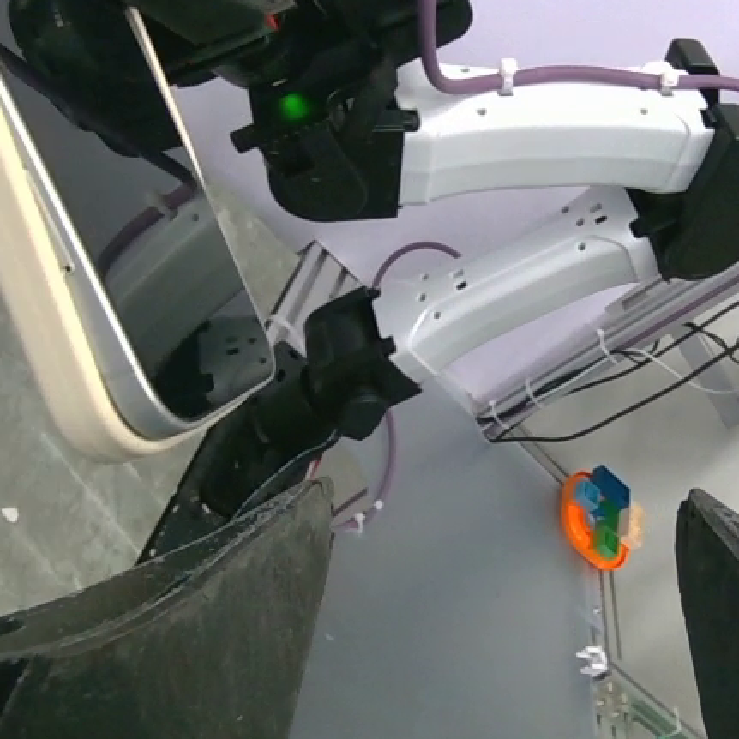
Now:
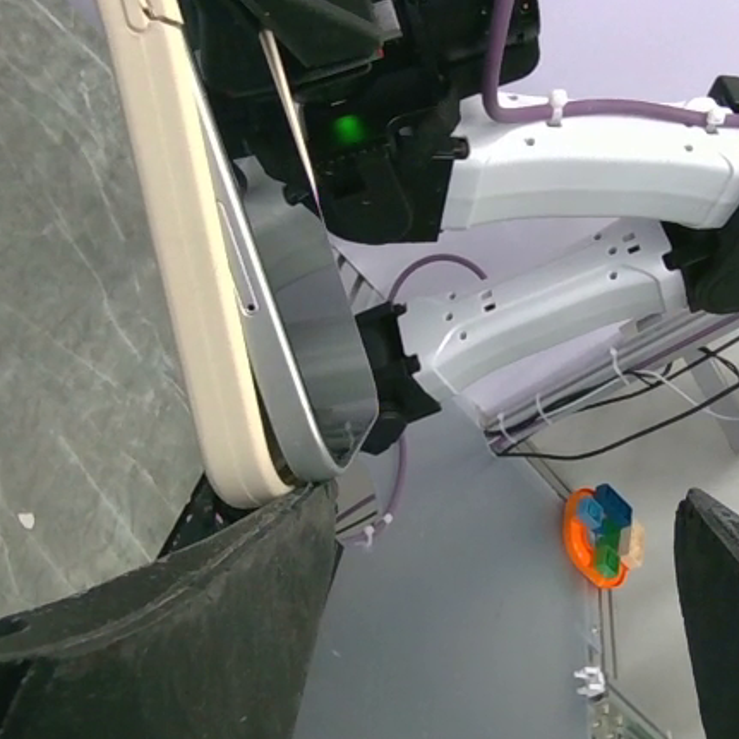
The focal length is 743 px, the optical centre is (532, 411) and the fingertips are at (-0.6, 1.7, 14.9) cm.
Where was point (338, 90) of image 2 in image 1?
[273, 69]
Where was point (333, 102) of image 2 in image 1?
[274, 82]
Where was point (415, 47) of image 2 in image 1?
[344, 18]
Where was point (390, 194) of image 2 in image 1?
[339, 170]
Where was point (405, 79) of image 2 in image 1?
[343, 53]
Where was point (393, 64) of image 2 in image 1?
[328, 39]
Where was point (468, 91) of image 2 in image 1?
[404, 58]
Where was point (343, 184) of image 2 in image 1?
[291, 162]
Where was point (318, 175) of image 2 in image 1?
[266, 156]
